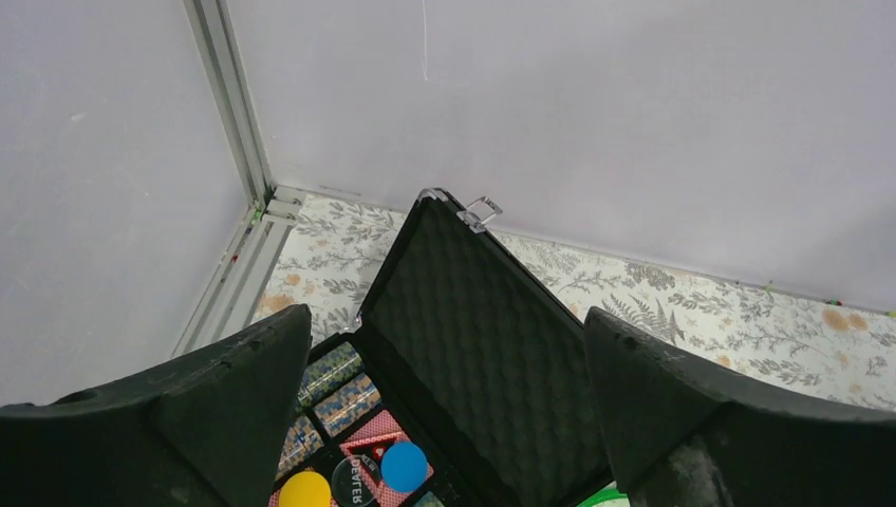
- distance from camera to the case at <465, 340>?
A. 45.9 cm
B. 31.1 cm
C. 21.1 cm
D. 14.3 cm
- A
- If you want to line up with the case at <465, 340>, is it a left or a right move?
A. right
B. left
- A
